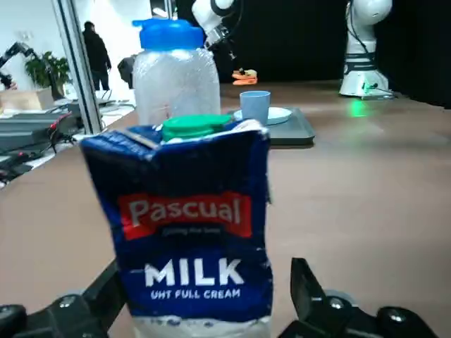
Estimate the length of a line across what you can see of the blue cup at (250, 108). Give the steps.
Actual span: about 7.1 cm
Edges: (241, 108), (268, 108)
Apparent span = 268 - 241 = 27 px
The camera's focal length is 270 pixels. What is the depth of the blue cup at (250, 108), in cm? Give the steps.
Distance from the camera = focal length * actual span / apparent span = 270 * 7.1 / 27 = 71.0 cm
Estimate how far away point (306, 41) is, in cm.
172.7
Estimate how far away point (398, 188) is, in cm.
45.3
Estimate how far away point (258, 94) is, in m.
0.737
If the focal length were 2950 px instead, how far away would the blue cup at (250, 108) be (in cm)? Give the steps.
Distance from the camera = focal length * actual span / apparent span = 2950 * 7.1 / 27 = 775.7 cm
